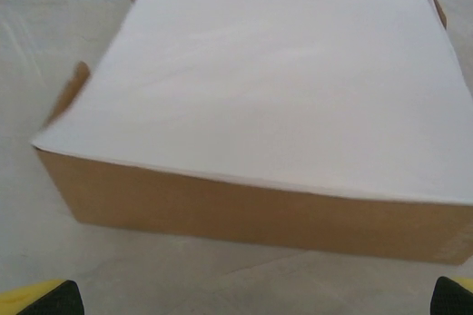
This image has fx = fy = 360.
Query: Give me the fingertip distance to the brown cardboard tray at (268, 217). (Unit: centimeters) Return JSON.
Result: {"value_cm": 6.9}
